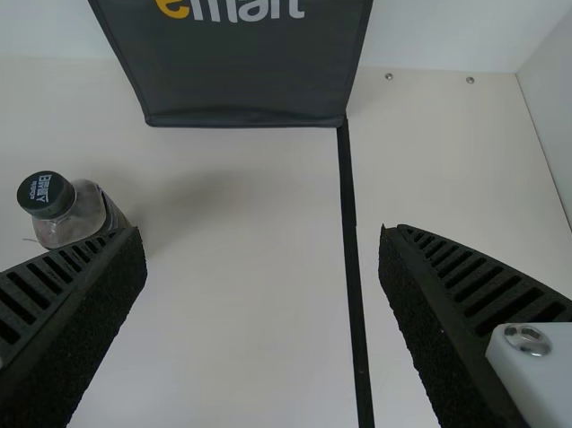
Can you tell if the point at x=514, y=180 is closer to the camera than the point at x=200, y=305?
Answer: no
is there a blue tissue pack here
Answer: no
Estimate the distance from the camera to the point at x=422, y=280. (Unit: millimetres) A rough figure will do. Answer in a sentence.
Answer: Seen from the camera, the point at x=422, y=280 lies at a depth of 86 mm.
